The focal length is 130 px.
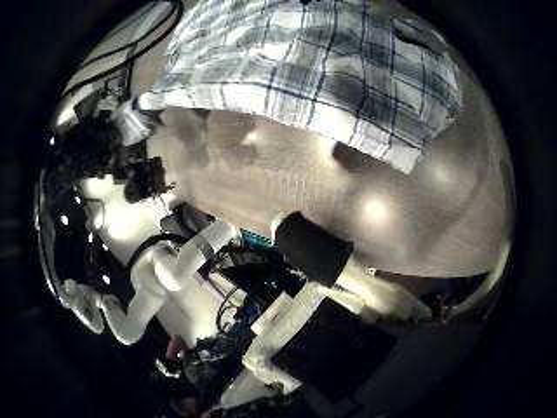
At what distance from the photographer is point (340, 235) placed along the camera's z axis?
0.611 ft

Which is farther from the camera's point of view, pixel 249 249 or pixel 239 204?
pixel 249 249

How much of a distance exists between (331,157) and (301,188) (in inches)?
2.32

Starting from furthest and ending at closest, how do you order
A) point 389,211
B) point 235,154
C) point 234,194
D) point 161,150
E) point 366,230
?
point 161,150 → point 234,194 → point 235,154 → point 366,230 → point 389,211

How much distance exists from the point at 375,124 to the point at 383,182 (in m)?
0.076

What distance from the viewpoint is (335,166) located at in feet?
0.466

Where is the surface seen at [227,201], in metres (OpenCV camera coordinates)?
(-0.108, -0.010, 0.291)

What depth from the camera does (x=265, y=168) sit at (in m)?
0.194

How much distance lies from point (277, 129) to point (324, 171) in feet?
0.260

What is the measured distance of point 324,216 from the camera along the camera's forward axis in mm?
184

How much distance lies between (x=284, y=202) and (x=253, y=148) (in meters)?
0.097

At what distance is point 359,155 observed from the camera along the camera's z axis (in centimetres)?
12.2

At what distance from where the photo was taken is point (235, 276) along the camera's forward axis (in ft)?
1.478

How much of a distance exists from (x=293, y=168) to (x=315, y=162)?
0.104 feet

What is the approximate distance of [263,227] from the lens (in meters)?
0.270

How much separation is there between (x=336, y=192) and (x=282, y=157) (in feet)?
0.276

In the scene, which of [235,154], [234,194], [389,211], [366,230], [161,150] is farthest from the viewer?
[161,150]

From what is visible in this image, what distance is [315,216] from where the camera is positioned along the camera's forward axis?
0.192 meters

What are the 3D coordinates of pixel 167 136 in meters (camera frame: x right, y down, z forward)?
(-0.325, -0.211, 0.302)

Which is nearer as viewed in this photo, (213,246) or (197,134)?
(197,134)

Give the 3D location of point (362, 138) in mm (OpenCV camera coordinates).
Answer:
(63, -48, 76)

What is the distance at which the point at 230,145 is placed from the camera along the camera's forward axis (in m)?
0.204

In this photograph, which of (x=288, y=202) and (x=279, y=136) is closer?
(x=279, y=136)
